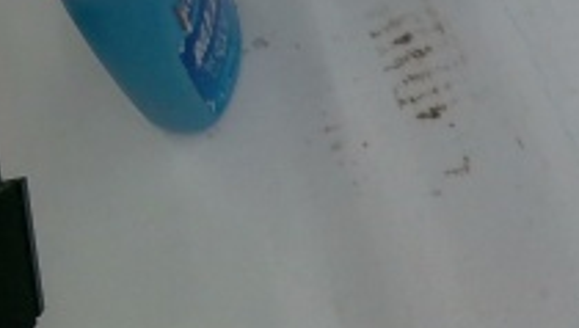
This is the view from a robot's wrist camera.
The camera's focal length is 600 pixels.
depth separation point x=119, y=56 to point x=483, y=296 (centimeters): 7
range to point x=508, y=257 (centimeters): 31
point x=315, y=64 depth (centimeters): 34
point x=246, y=235 camera distance (centimeters): 31
point x=202, y=252 camera range (centimeters): 31
point x=508, y=150 depth value (centimeters): 32
